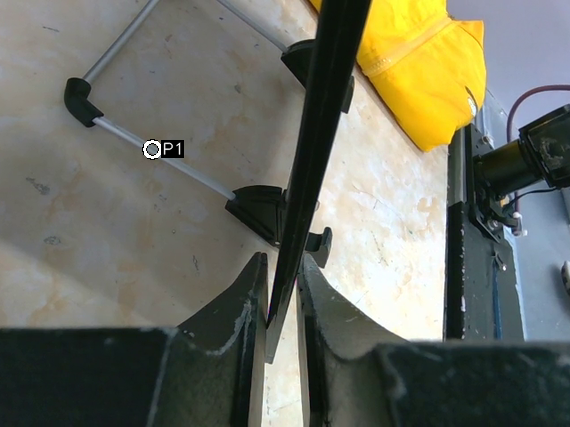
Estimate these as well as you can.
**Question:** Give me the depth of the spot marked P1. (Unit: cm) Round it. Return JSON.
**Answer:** {"estimate_cm": 21}

